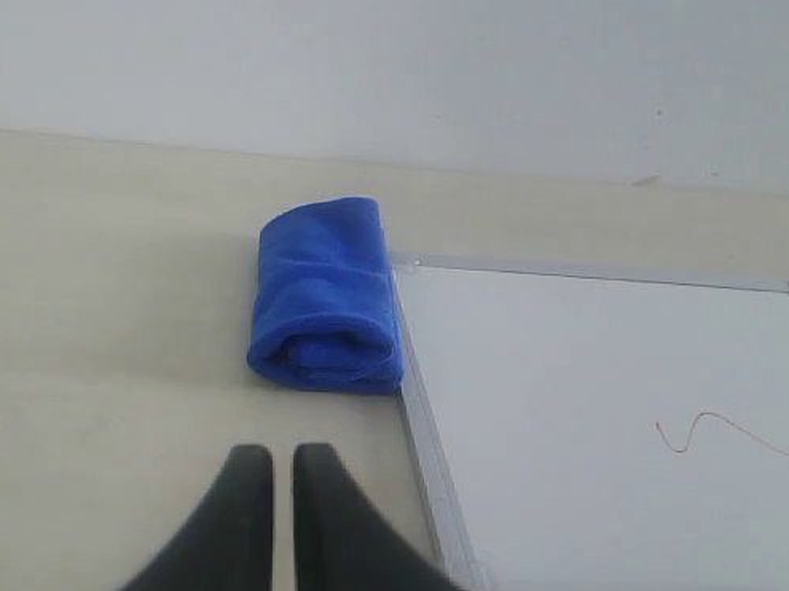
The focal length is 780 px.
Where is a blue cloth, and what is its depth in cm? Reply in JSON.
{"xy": [324, 298], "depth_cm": 41.5}
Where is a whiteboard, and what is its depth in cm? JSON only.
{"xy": [576, 419], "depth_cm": 42.9}
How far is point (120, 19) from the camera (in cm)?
60.5
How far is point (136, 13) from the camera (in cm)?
60.2
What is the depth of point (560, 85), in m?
0.637
